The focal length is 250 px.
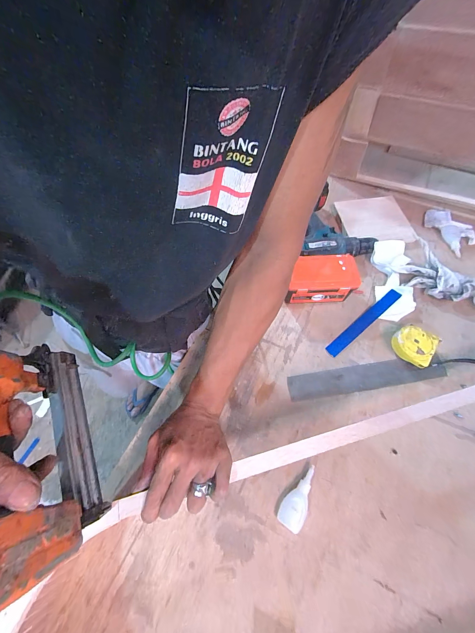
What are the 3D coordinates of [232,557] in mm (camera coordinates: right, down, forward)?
(-8, 330, 347)

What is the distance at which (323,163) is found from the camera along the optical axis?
240 mm

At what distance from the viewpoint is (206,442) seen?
1.044 ft

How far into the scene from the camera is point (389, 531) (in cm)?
35.5

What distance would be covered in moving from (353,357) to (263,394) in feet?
0.601

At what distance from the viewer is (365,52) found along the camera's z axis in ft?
0.579

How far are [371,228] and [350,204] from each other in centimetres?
9.9

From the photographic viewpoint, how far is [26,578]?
0.578 ft

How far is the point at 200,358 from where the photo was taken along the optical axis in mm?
494

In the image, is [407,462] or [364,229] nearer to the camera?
[407,462]

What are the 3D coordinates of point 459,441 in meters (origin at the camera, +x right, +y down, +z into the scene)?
(0.356, 0.201, 0.407)

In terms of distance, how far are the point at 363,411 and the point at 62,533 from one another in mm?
423

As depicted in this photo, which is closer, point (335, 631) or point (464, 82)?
point (335, 631)

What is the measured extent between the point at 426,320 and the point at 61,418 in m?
0.641

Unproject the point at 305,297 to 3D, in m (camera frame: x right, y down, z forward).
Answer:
(0.136, -0.039, 0.511)

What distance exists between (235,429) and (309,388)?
14.8 cm

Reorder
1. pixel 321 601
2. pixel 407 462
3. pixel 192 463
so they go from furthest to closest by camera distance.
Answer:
pixel 407 462 > pixel 321 601 > pixel 192 463

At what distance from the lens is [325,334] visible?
0.502 m

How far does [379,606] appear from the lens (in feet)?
1.042

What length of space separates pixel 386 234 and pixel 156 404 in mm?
622

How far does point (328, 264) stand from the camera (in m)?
0.507

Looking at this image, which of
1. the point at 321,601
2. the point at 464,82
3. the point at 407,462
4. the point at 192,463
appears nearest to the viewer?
the point at 192,463
